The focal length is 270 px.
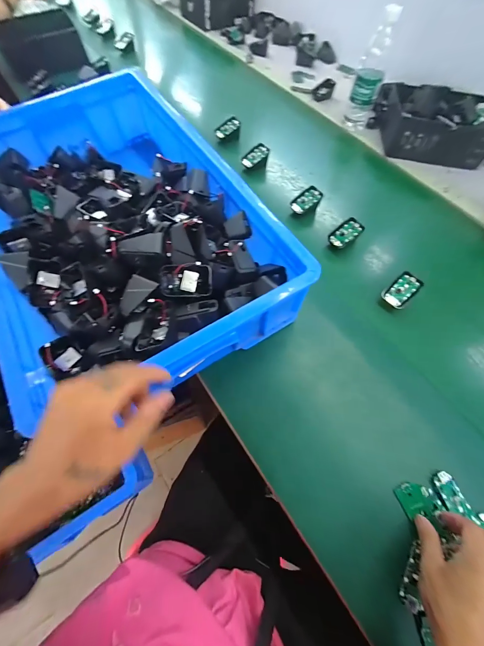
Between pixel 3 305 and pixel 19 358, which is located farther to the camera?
pixel 3 305

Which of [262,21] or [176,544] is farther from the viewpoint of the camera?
[262,21]

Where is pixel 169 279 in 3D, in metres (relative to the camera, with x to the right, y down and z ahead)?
(-0.103, -0.062, 0.386)

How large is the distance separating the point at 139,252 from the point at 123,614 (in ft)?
1.514

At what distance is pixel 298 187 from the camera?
656mm

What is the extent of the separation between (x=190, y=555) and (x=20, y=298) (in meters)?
0.473

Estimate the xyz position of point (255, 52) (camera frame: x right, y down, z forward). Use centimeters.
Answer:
(4.8, -98.2, 98.0)

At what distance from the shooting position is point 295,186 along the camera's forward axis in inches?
25.95

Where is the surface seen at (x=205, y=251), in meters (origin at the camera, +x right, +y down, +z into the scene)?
(-0.054, -0.107, 0.402)

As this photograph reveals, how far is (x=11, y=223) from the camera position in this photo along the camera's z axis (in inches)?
19.97

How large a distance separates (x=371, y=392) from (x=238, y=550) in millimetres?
350

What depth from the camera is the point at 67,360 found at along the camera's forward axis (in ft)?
1.215

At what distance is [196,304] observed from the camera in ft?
1.245

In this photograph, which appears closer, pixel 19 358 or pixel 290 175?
pixel 19 358

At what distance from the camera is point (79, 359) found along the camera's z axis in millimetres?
373

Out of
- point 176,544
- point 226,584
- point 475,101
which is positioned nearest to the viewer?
point 226,584

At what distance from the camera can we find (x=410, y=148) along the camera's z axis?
0.693 meters

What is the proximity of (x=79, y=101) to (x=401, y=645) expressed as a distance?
104.5cm

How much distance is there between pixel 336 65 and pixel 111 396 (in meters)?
1.326

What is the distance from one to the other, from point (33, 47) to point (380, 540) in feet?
4.855

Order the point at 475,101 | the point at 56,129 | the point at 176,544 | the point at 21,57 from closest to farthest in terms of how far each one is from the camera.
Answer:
the point at 176,544 < the point at 56,129 < the point at 475,101 < the point at 21,57

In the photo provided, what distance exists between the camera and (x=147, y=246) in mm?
401

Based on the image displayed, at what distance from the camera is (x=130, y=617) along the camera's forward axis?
33.1 centimetres
